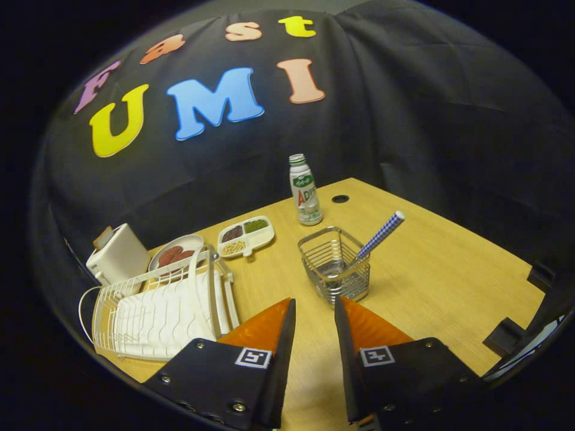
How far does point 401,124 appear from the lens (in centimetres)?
66.9

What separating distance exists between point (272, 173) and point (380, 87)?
2.292ft

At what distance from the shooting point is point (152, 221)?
0.670m

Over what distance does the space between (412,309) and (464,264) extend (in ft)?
0.483

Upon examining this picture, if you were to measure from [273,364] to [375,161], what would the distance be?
3.359 feet

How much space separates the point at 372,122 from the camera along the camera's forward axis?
798 millimetres

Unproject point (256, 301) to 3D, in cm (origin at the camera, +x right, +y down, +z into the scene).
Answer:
(-6.2, 17.5, 31.9)

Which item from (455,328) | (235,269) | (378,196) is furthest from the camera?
(378,196)

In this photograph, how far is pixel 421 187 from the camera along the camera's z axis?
72.0cm

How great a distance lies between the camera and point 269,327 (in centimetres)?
9.7

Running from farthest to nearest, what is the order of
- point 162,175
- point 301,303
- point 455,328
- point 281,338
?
point 162,175 > point 301,303 > point 455,328 > point 281,338

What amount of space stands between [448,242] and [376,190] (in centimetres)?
37.1

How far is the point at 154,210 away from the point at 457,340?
95.3 centimetres

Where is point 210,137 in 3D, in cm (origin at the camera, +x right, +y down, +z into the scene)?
(-30.5, -34.0, 65.6)

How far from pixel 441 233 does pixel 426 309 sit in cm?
21.9

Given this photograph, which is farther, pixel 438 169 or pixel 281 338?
pixel 438 169

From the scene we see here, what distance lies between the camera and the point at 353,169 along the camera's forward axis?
0.884 metres

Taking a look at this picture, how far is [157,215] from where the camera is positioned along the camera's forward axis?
2.205 feet

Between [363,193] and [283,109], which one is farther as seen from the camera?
[283,109]

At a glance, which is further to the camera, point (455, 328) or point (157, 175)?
point (157, 175)

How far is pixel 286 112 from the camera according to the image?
713mm

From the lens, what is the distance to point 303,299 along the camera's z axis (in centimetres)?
30.0

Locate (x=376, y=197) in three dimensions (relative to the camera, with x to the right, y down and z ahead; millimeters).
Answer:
(284, -70, 584)
